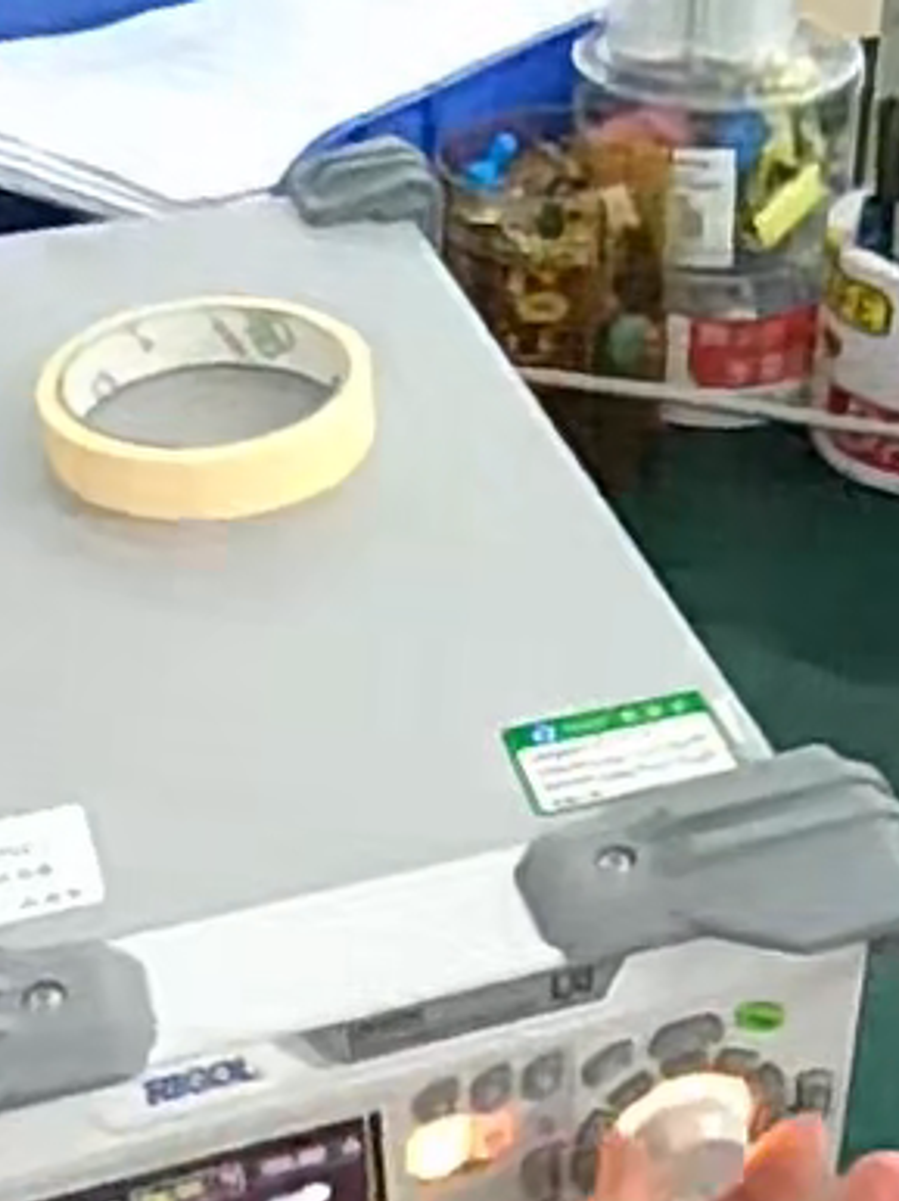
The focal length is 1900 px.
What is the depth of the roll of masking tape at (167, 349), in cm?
54.8
